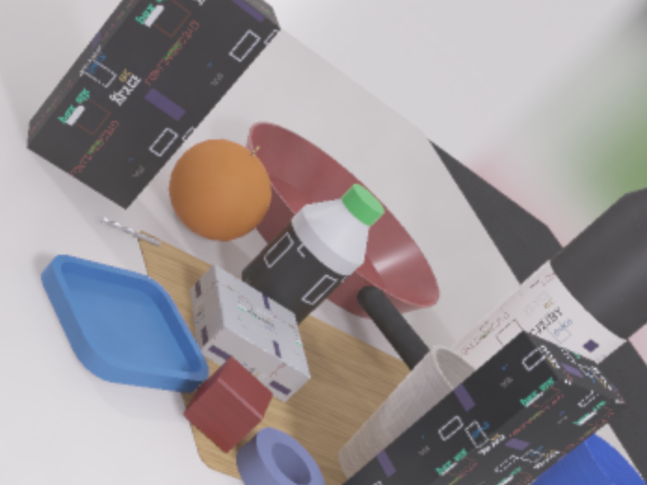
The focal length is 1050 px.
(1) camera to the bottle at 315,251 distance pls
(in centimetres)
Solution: ~75.5 cm
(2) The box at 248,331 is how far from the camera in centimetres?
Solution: ~69.7 cm
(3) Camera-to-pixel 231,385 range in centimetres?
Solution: ~61.0 cm
